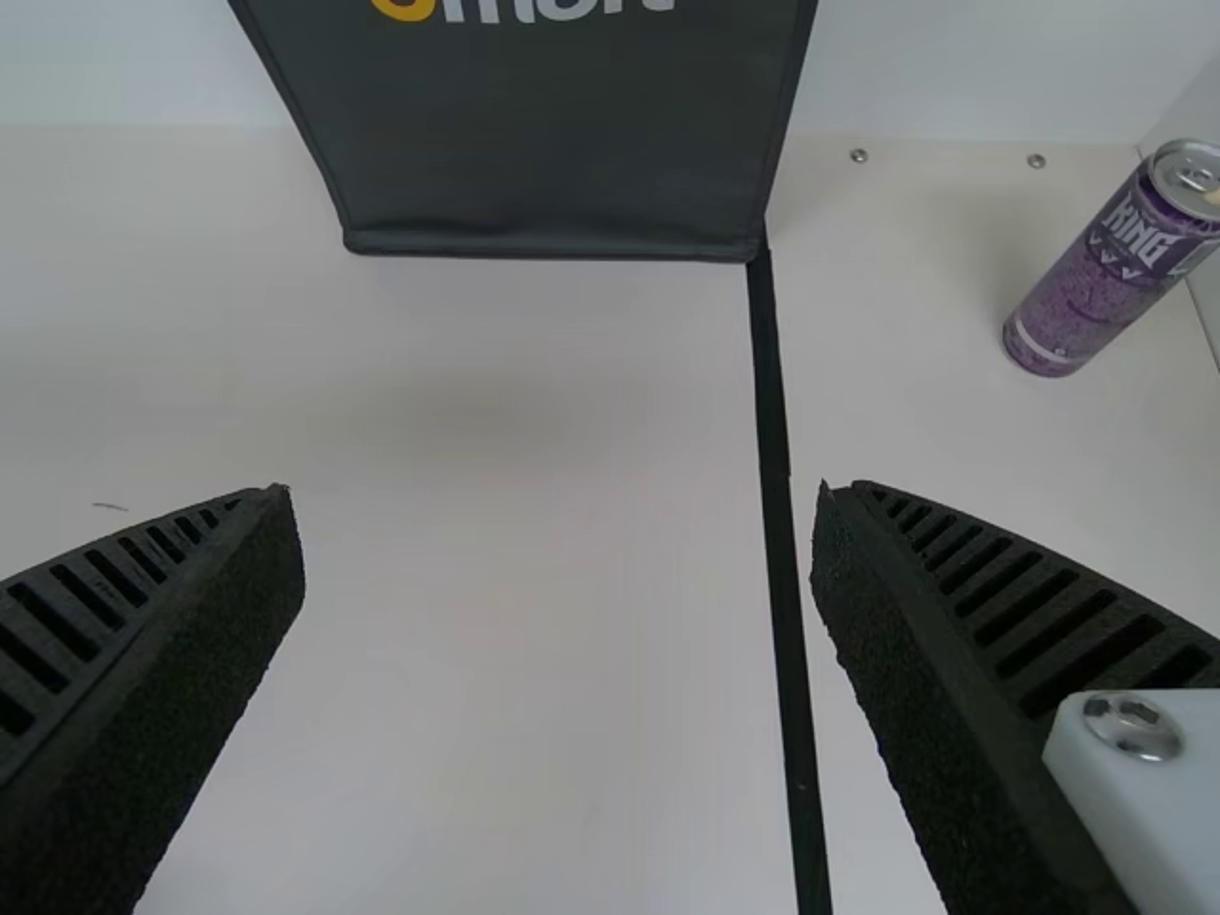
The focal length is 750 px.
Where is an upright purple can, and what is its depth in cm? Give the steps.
Pixel: (1121, 265)
Edges: (1086, 229), (1165, 295)
Apparent span = sqrt((1165 - 1086)^2 + (295 - 229)^2) = 103 px
Actual span ≈ 5.6 cm
Depth = focal length * actual span / apparent span = 750 * 5.6 / 103 = 40.8 cm
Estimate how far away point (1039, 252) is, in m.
0.55
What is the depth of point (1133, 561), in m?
0.45
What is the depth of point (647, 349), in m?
0.51
